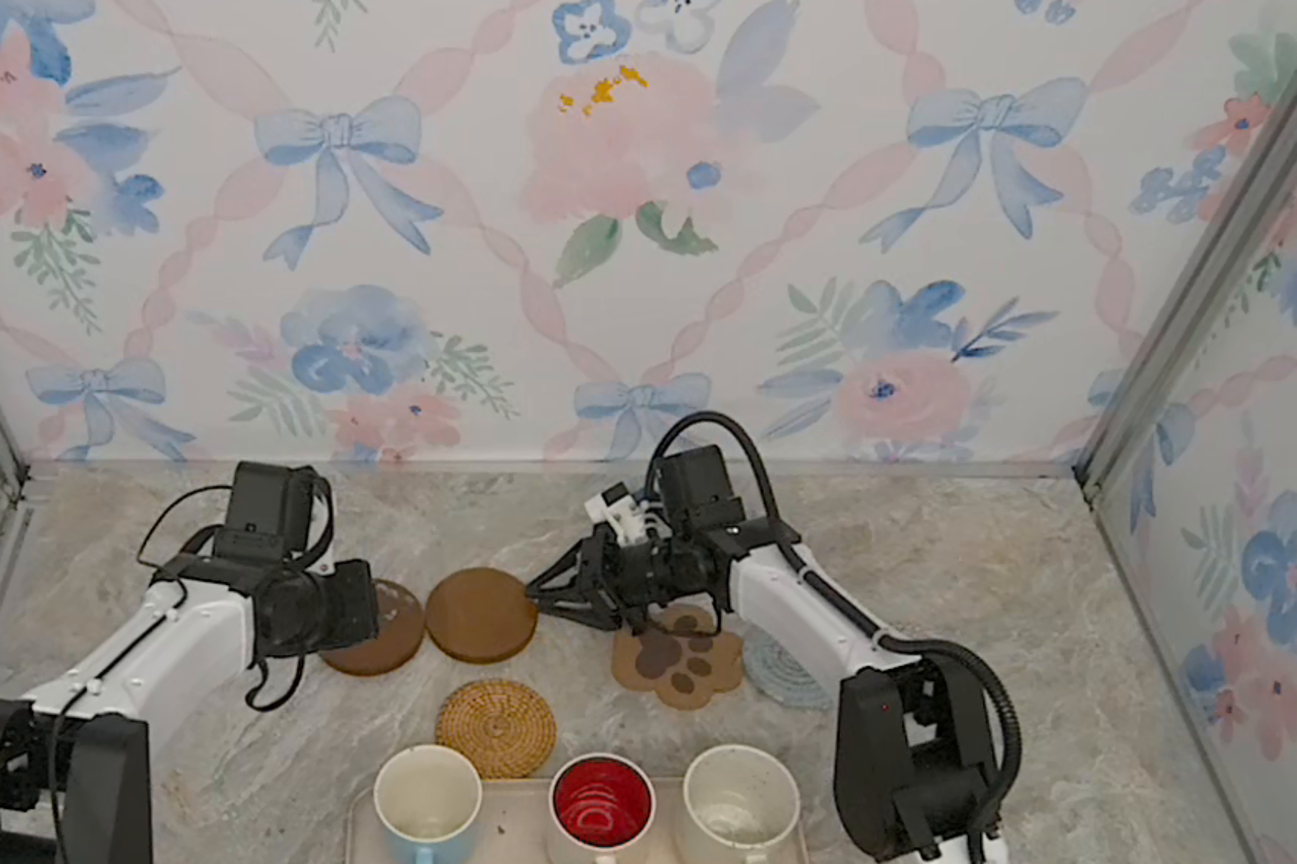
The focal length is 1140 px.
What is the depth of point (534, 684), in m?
1.057
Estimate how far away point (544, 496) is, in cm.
121.0
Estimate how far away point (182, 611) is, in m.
0.669
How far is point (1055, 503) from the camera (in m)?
1.206
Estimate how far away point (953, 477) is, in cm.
123.4
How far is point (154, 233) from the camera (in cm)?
104.5
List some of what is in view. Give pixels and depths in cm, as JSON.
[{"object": "rattan woven round coaster", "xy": [505, 729], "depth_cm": 102.2}, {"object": "red mug", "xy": [601, 806], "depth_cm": 94.6}, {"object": "white mug", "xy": [741, 800], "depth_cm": 93.5}]
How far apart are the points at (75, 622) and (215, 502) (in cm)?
19.3
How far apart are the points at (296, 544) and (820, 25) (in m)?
0.586
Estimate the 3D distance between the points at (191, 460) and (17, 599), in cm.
24.1
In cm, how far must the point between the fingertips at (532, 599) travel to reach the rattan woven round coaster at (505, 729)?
14.7
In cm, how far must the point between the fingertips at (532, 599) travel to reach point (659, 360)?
28.2
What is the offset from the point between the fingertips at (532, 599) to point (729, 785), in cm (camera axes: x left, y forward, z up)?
-15.2, -18.8, -14.8
